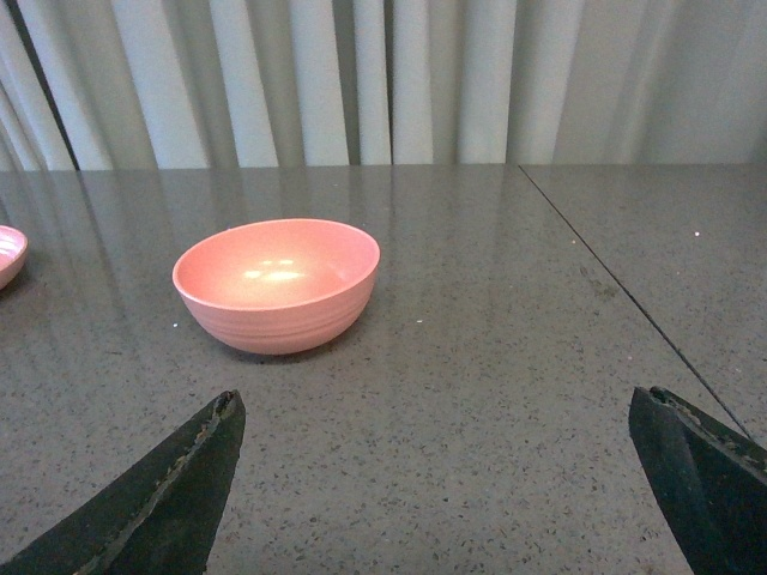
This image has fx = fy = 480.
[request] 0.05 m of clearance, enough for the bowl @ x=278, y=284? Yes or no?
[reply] No.
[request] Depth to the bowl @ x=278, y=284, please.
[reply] Its depth is about 0.395 m.
